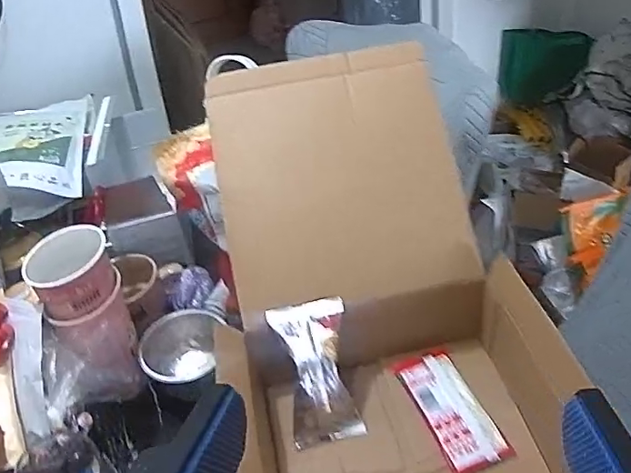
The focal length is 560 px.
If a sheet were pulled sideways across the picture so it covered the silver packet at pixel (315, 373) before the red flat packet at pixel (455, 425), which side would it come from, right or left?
left
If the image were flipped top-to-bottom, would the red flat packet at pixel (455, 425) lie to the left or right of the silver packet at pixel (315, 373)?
right
